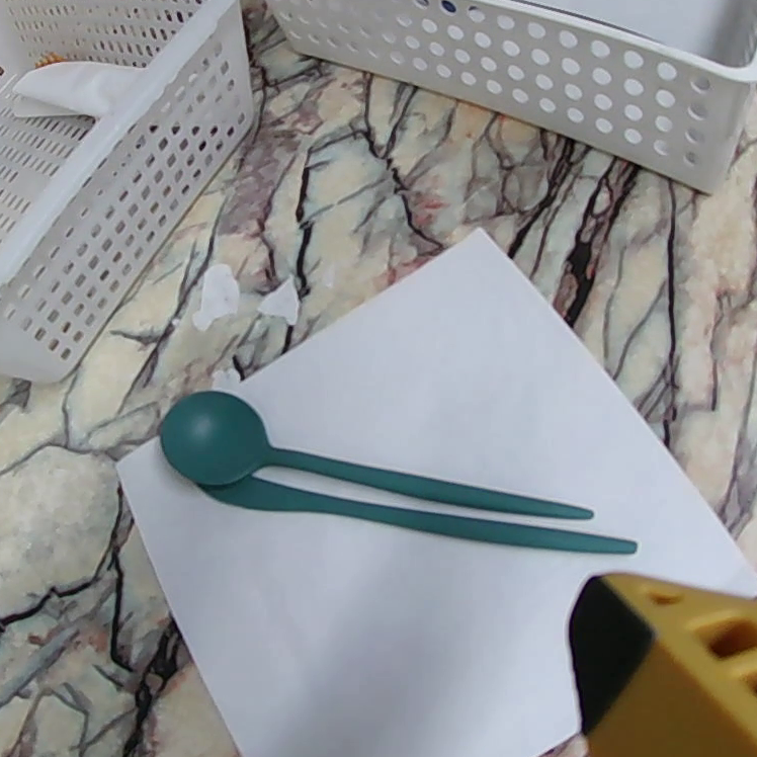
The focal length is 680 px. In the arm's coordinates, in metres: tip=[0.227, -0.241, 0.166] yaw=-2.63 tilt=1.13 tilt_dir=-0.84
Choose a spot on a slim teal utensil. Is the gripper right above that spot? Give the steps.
Slim teal utensil: at (250, 494)
Going straight down, the gripper lands at: (431, 644)
Error right in the picture ≈ -0.068 m
Error up in the picture ≈ 0.069 m
Picture right, in the arm's axes = (cos(yaw), sin(yaw)) = (cos(-2.63), sin(-2.63)) = (-0.872, -0.490)
Picture up, in the arm's axes = (-sin(yaw), cos(yaw)) = (0.490, -0.872)
Move = error right × picture right + error up × picture up = -0.068 × (-0.872, -0.490) + 0.069 × (0.490, -0.872) = (0.093, -0.027) m
Goal = tip + move = (0.227, -0.241) + (0.093, -0.027) = (0.320, -0.268) m
Length of the move = √(0.093² + (-0.027)²) = 0.097 m
Lined up (within 0.02 m)? 0.097 ≥ 0.02, so no
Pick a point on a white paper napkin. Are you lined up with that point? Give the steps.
White paper napkin: at (381, 670)
Going straight down, the gripper lands at: (431, 644)
Error right in the picture ≈ -0.019 m
Error up in the picture ≈ -0.008 m
Picture right, in the arm's axes = (cos(yaw), sin(yaw)) = (cos(-2.63), sin(-2.63)) = (-0.872, -0.490)
Picture up, in the arm's axes = (-sin(yaw), cos(yaw)) = (0.490, -0.872)
Move = error right × picture right + error up × picture up = -0.019 × (-0.872, -0.490) + (-0.008) × (0.490, -0.872) = (0.013, 0.016) m
Goal = tip + move = (0.227, -0.241) + (0.013, 0.016) = (0.240, -0.225) m
Length of the move = √(0.013² + 0.016²) = 0.021 m
Lined up (within 0.02 m)? 0.021 ≥ 0.02, so no
